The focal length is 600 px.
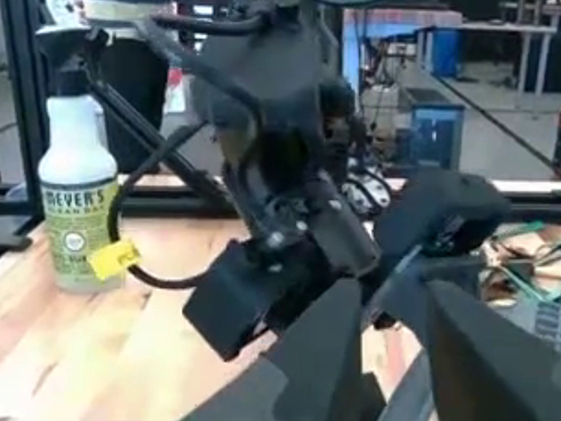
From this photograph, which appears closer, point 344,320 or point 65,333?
point 344,320

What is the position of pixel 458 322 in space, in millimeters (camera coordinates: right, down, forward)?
(26, 16, 84)

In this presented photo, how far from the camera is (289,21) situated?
0.974ft

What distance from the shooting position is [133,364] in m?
0.484

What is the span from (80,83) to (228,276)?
341mm

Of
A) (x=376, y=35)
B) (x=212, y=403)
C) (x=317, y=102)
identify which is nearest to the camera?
(x=212, y=403)

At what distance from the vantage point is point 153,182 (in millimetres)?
875

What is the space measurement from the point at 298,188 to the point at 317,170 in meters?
0.015

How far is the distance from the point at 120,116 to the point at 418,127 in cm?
215.1

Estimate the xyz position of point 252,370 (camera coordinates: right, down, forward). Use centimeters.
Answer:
(-0.3, 1.9, 7.2)

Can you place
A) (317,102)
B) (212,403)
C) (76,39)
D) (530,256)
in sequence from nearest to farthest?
(212,403), (317,102), (76,39), (530,256)

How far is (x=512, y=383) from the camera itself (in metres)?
0.066

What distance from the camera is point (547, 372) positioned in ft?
0.223

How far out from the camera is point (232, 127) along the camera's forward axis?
0.961 feet

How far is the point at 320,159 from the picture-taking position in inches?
11.87

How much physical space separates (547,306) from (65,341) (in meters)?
0.383

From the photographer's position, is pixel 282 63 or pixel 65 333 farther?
pixel 65 333

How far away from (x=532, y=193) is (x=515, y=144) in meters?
3.233

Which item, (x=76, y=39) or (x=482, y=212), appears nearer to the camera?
(x=482, y=212)

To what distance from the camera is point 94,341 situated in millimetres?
517

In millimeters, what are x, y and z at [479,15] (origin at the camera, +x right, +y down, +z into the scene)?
(1658, -1627, 4812)

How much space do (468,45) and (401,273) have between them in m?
5.390

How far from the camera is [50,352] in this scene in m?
0.505
